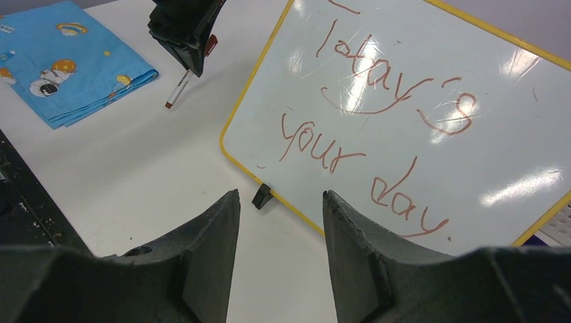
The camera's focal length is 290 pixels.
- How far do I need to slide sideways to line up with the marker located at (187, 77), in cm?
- 15.0 cm left
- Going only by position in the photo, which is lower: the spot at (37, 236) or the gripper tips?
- The spot at (37, 236)
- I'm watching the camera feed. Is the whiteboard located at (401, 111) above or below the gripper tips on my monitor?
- Above
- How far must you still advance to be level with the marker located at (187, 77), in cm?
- 30.9 cm
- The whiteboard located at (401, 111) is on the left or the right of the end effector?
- Right
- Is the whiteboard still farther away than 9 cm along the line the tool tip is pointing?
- Yes
